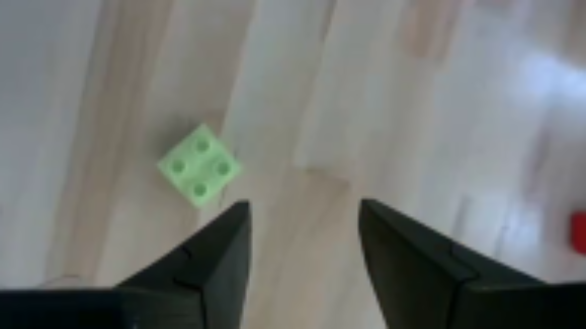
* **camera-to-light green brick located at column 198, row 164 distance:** 17.9 centimetres.
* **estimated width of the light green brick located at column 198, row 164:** 3.3 centimetres.
